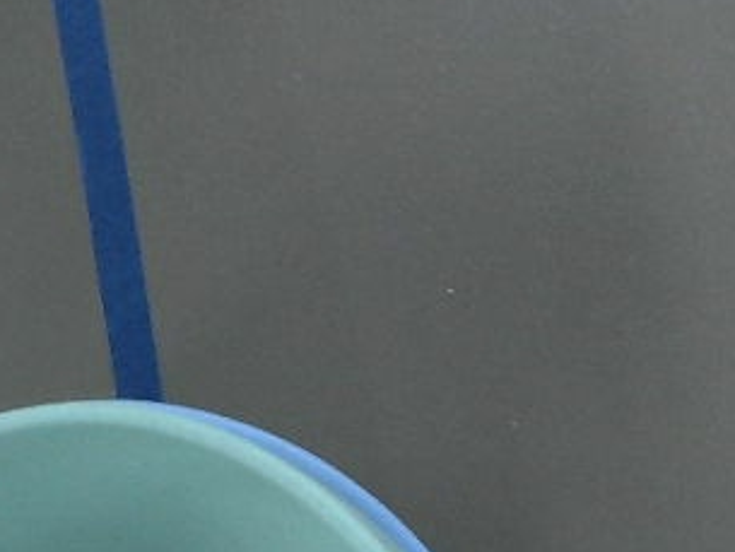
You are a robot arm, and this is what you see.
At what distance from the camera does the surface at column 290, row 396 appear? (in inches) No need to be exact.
around 9 inches
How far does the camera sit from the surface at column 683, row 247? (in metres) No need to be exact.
around 0.22 metres
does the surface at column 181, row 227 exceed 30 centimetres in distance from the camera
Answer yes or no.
no
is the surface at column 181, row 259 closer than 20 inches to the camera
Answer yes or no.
yes
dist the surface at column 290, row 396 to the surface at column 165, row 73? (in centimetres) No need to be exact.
around 7 centimetres
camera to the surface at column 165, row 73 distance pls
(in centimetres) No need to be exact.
around 24 centimetres
